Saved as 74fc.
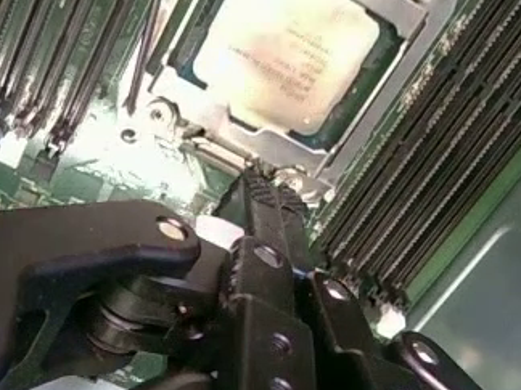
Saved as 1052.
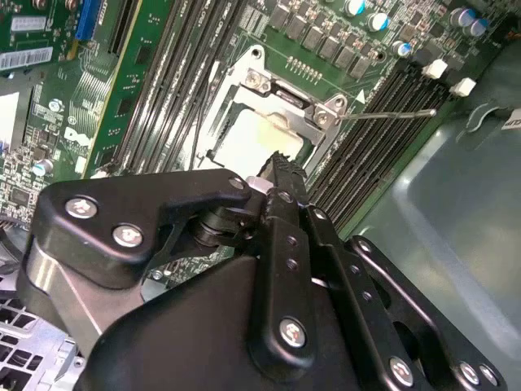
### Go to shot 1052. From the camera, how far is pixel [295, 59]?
17.9 centimeters

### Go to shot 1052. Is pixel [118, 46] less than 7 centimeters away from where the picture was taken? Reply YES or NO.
NO

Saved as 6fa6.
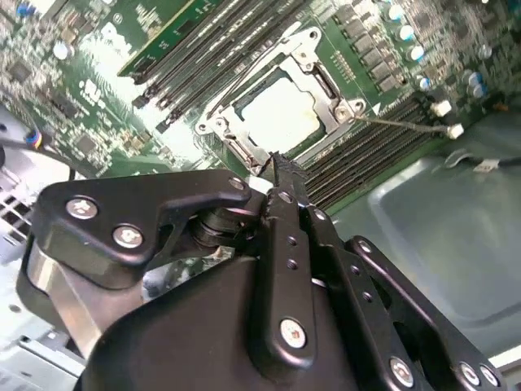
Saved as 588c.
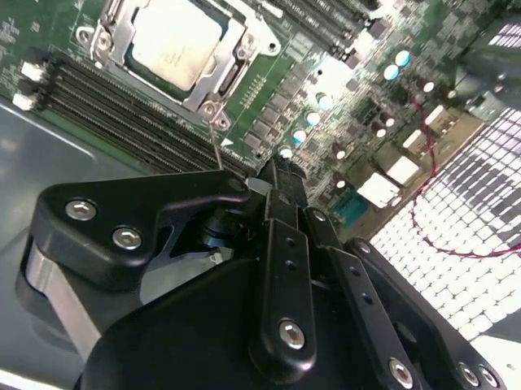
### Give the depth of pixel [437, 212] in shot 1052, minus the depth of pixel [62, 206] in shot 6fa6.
10.8 centimeters

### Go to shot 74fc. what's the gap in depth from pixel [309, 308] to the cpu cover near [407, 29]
6.5 centimeters

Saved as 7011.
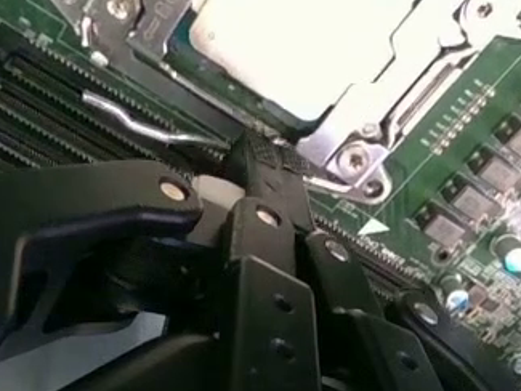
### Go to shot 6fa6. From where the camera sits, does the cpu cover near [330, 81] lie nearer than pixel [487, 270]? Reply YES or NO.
NO

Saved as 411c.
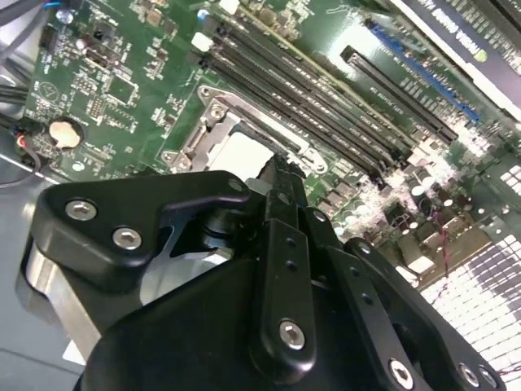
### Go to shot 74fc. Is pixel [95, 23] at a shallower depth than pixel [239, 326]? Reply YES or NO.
NO

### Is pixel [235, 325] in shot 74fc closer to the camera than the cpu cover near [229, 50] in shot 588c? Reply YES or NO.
YES

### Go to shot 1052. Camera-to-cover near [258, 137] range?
19.4 centimeters

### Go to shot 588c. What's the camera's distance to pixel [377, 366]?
6.3 centimeters

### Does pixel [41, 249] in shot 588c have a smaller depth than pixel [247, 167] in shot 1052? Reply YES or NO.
YES

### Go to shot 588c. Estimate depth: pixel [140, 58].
18.4 centimeters

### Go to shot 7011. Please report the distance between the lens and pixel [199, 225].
11.5 centimeters

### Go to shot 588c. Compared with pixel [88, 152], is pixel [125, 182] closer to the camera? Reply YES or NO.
YES

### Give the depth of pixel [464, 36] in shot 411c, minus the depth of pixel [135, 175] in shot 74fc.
-9.0 centimeters

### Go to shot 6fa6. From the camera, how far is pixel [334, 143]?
23.3 centimeters

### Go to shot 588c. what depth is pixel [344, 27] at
17.9 centimeters

